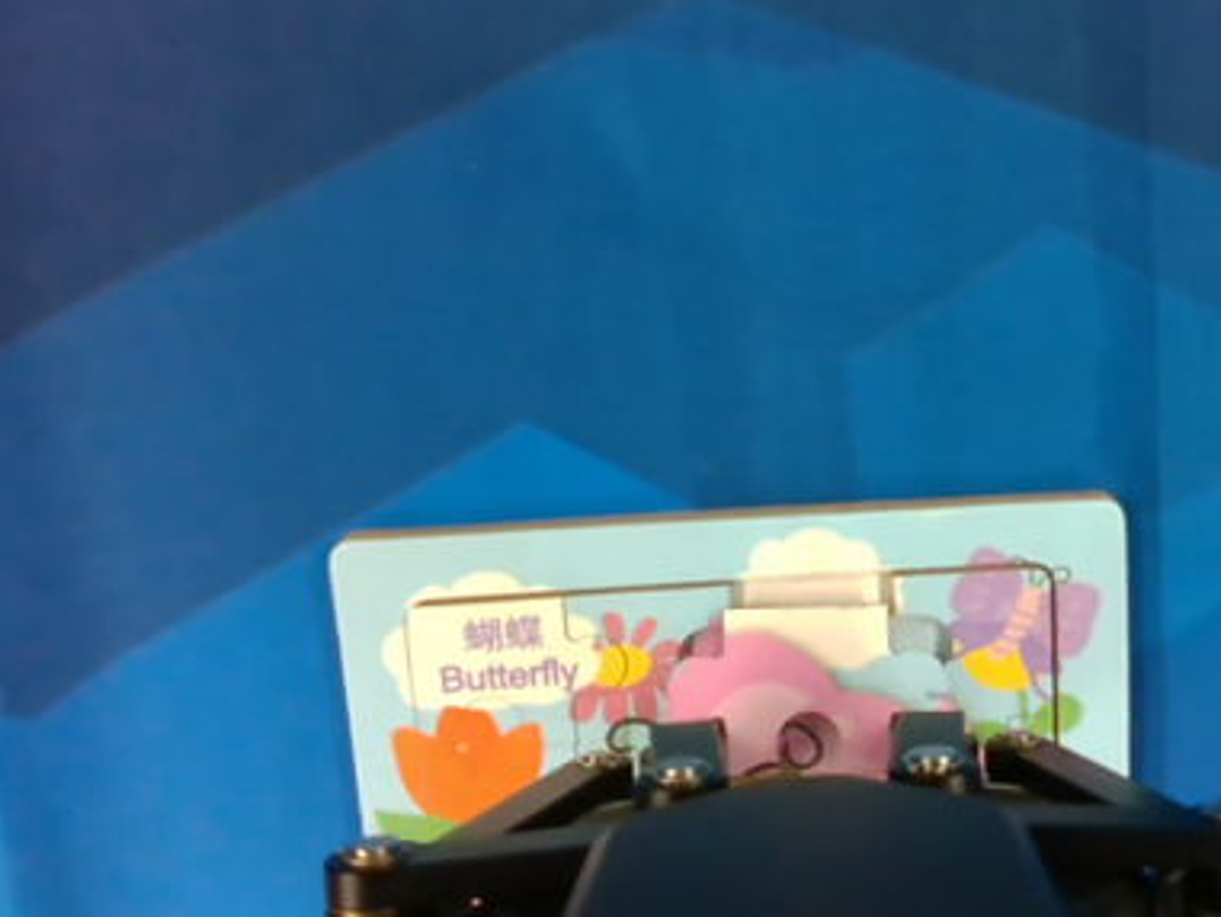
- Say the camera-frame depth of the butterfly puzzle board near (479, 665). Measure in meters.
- Approximately 0.275 meters.
